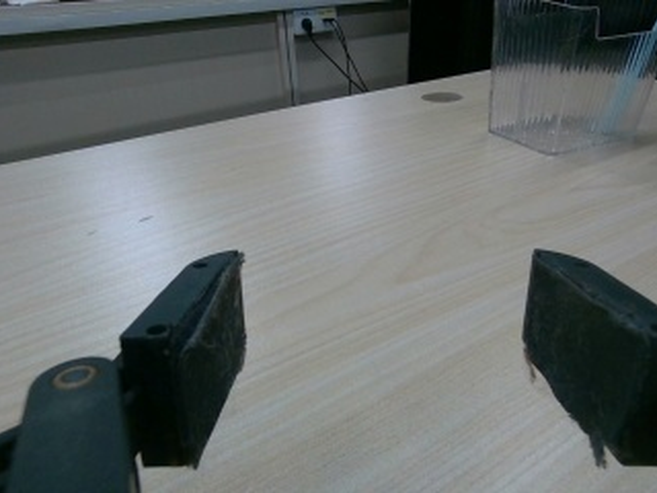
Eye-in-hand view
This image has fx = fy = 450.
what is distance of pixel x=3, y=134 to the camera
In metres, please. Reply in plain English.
Pixel x=3, y=134 is at a depth of 1.287 m.

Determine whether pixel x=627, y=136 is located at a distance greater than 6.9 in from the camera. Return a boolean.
True

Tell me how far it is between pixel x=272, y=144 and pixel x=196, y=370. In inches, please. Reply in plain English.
Measured in 3D, the distance from pixel x=272, y=144 to pixel x=196, y=370 is 14.1 in.

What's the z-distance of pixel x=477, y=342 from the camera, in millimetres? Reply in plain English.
The estimated depth of pixel x=477, y=342 from the camera is 181 mm.

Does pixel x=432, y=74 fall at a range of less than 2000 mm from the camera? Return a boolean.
True

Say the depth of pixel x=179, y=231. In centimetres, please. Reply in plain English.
The estimated depth of pixel x=179, y=231 from the camera is 27.9 cm.

